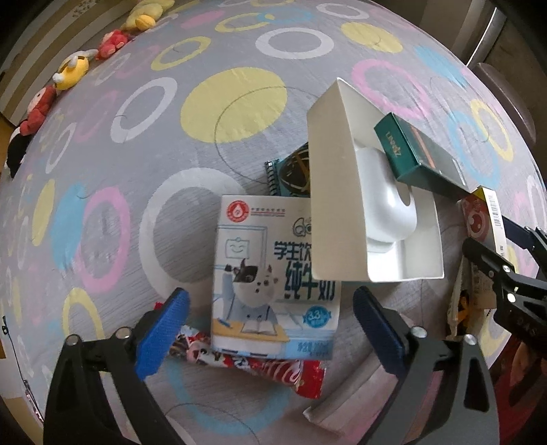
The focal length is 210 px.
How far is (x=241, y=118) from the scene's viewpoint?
0.169m

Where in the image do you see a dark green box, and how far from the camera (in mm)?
(417, 161), 79 mm

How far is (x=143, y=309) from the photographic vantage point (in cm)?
14.0

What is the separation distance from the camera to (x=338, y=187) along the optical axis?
0.079 m

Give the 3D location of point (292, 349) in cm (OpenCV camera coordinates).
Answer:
(1.0, 5.8, 9.1)

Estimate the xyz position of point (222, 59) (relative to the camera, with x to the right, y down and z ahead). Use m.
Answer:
(-0.063, -0.219, 0.197)

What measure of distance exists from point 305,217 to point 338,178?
28 millimetres

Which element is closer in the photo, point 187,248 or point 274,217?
point 274,217

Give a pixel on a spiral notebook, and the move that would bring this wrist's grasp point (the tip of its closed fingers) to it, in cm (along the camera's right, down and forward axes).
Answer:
[290, 170], offset (1.2, -7.3, -0.1)

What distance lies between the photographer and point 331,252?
7.9cm

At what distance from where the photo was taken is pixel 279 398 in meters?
0.116

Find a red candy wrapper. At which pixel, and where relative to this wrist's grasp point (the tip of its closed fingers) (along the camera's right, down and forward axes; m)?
(273, 368), offset (0.001, 0.046, -0.027)

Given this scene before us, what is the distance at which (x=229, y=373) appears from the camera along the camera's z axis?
0.408ft

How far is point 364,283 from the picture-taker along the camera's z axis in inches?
5.14

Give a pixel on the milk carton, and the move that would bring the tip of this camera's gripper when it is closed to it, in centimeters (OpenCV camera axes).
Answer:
(273, 273), offset (0.1, -1.4, -3.2)

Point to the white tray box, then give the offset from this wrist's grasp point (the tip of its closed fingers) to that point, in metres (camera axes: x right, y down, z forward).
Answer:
(328, 205), offset (0.023, -0.045, -0.047)

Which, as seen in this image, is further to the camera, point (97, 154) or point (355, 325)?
point (97, 154)

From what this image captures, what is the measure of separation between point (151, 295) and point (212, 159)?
12.3cm

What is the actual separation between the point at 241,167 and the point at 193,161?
0.045 m

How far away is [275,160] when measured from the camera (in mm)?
156

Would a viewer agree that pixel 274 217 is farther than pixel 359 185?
Yes

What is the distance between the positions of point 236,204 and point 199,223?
0.060 meters

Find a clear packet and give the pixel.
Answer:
(341, 410)
